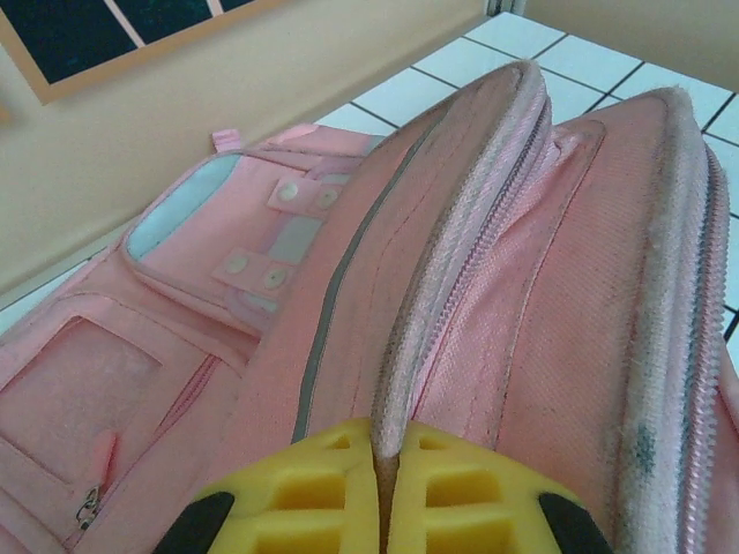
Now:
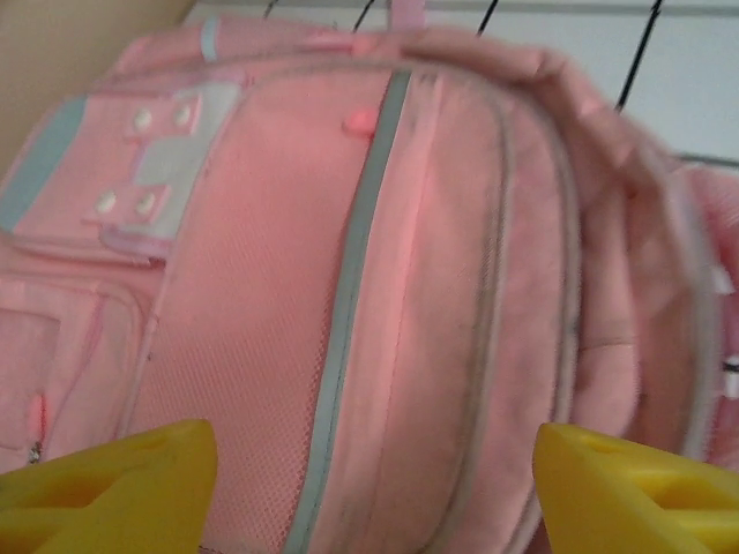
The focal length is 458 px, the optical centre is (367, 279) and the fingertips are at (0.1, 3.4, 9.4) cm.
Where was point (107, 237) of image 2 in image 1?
[230, 299]
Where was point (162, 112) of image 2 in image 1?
[308, 190]
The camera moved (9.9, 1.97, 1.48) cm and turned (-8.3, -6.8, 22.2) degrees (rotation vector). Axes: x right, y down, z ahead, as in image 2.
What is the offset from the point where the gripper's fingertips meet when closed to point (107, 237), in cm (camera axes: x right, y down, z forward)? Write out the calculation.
Same point in image 1: (230, 299)
Lens distortion: small
Without the rotation = (230, 299) rotated by (8.3, 6.8, -22.2) degrees = (291, 273)
Disparity in x = 291 − 107 = 184 px
Pixels from centre = 291 − 367 = -76 px
Depth = (focal length × move right − pixels from centre × move ahead) / disparity = (458 × 9.9 − (-76) × 1.48) / 184 = (4534.2 − (-112.48)) / 184 = 4646.68 / 184 = 25.3 cm
Right of the camera = (x − centre x) × depth / focal length = (107 − 367) × 25.3 / 458 = -14.4 cm
Down from the camera = (y − centre y) × depth / focal length = (237 − 279) × 25.3 / 458 = -2.3 cm
Offset = (right, down, depth) − fingertips = (-14.4, -2.3, 25.3) − (0.1, 3.4, 9.4) = (-14.5, -5.7, 15.9) cm
Between the fingers? no
